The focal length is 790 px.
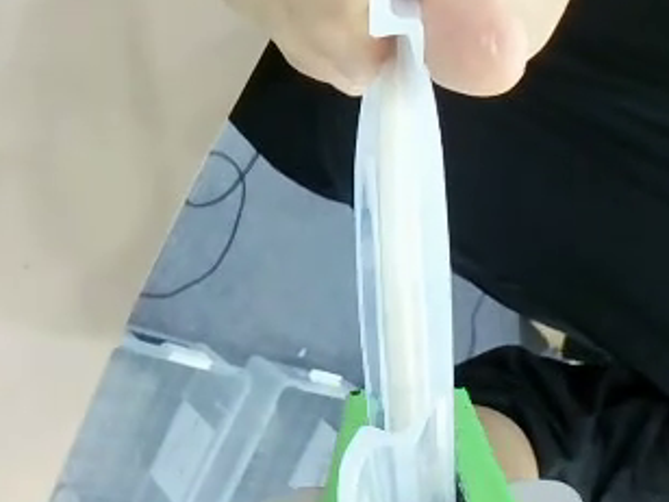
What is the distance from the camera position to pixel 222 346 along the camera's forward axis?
5.916ft

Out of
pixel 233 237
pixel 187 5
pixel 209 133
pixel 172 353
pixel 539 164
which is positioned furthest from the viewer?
pixel 233 237

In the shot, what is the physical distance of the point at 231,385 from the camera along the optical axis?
1.735 metres

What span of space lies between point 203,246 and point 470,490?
1586 millimetres

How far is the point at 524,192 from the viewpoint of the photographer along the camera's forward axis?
1.651 ft

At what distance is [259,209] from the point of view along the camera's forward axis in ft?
5.664

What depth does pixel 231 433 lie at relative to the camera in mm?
1770

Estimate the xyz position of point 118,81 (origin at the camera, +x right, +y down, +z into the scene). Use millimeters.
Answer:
(-151, -117, 529)

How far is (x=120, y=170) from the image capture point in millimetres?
555

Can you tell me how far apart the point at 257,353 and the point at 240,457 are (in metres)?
0.251

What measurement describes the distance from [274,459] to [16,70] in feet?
5.185

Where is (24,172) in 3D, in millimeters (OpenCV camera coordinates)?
(-212, -53, 514)

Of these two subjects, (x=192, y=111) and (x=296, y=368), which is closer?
(x=192, y=111)

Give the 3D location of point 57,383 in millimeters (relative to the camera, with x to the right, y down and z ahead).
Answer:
(-216, 101, 585)

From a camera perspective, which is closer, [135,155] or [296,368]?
[135,155]

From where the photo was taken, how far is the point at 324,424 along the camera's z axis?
6.502 feet

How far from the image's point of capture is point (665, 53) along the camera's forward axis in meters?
0.434

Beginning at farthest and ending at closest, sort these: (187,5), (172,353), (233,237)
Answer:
1. (233,237)
2. (172,353)
3. (187,5)

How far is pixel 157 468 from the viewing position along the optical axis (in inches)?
69.62

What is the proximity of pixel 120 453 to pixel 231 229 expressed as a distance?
1.842 ft

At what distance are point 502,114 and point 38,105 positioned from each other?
1.016 ft

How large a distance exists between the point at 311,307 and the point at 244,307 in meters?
0.189
